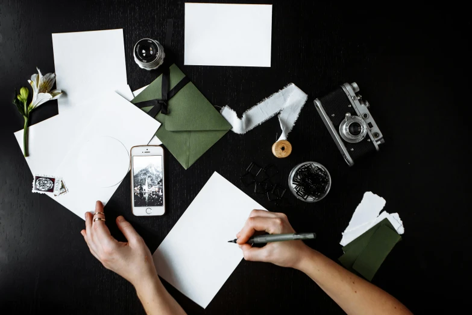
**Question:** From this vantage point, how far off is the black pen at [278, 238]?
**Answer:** 0.62 m.

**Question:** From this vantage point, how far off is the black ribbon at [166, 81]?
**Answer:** 0.73 m.

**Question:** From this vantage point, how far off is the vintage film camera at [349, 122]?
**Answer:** 0.72 m.

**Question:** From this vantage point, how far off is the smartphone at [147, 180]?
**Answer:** 0.73 m.

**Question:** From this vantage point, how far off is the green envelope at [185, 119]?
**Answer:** 0.73 m.

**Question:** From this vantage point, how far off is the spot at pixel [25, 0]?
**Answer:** 0.72 m.

